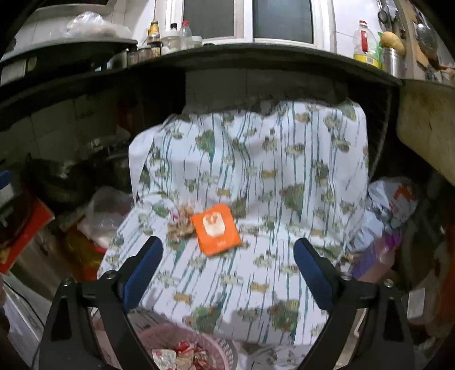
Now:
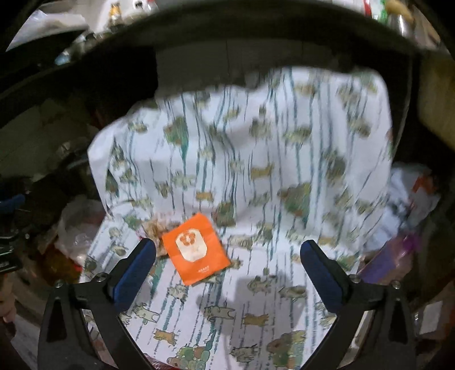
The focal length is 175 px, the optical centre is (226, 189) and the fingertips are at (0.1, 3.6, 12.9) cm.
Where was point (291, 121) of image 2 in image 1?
[291, 139]
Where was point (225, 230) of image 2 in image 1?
[238, 220]
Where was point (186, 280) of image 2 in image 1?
[207, 251]
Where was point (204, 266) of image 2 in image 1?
[222, 240]
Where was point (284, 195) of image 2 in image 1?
[284, 193]
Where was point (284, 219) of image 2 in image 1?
[284, 213]
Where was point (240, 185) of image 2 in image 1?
[253, 185]
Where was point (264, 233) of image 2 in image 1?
[267, 224]
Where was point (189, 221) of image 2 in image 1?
[212, 207]
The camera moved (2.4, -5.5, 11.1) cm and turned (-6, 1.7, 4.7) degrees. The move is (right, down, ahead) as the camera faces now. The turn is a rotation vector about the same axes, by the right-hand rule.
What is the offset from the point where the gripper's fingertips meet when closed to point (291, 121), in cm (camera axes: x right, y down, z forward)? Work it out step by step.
Match in image 1: (291, 139)
Lens distortion: too large to triangulate
Estimated depth ≈ 23.1 cm
Right of the camera ≈ 9.6 cm
Down from the camera ≈ -10.0 cm
From the fingertips = (right, down, depth) - fingertips = (9.6, -10.0, 23.1) - (0.1, 3.6, 12.9) = (9.5, -13.6, 10.2) cm
Between the fingers? no
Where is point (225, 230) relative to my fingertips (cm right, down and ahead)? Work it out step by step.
Match in image 1: (238, 220)
Lens distortion: small
Corrected for the turn = (238, 220) rotated by (6, -1.7, -4.7) degrees = (234, 201)
Parallax in y = 201 - 230 = -29 px
Pixels from centre = 201 - 189 = 12 px
Depth = (focal length * move down - pixels from centre * move ahead) / parallax = (175 * (-5.5) - 12 * 11.1) / (-29) = (-962.5 - 133.2) / (-29) = -1095.7 / (-29) = 37.8 cm
Right of the camera = (x - centre x) * depth / focal length = (225 - 226) * 37.8 / 175 = -0.2 cm
Down from the camera = (y - centre y) * depth / focal length = (230 - 189) * 37.8 / 175 = 8.9 cm
From the fingertips = (right, down, depth) - fingertips = (-0.2, 8.9, 37.8) - (0.1, 3.6, 12.9) = (-0.3, 5.3, 24.9) cm
Between the fingers? no
